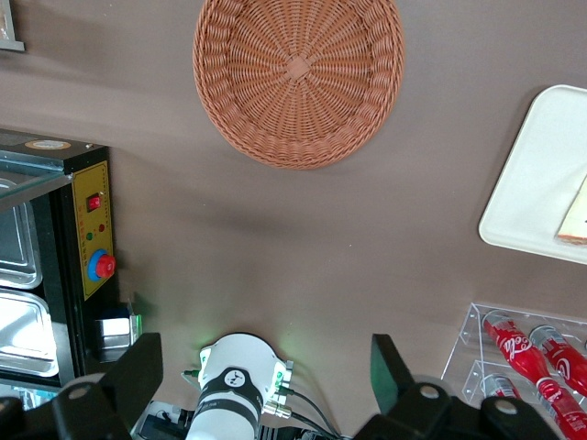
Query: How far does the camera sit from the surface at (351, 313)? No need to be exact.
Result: about 710 millimeters
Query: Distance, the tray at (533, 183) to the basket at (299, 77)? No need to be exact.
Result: about 417 millimeters
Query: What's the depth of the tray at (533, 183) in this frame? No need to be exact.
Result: about 580 millimeters
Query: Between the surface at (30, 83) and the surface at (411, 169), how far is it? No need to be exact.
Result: about 645 millimeters
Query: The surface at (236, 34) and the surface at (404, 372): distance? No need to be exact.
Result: about 537 millimeters
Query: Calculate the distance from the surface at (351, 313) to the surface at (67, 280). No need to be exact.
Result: about 510 millimeters
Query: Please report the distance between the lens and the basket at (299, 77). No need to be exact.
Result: about 538 millimeters
